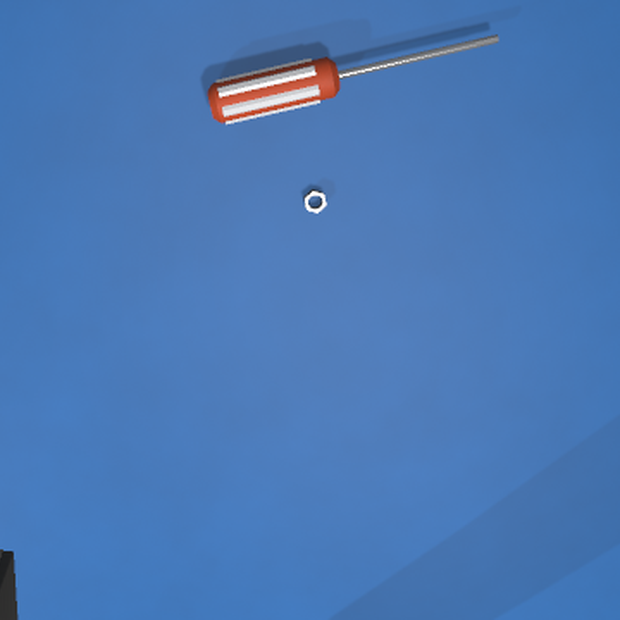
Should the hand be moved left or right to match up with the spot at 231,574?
left

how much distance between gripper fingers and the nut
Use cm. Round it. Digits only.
30

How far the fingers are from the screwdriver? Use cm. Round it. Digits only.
29

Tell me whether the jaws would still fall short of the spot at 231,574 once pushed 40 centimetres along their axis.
no

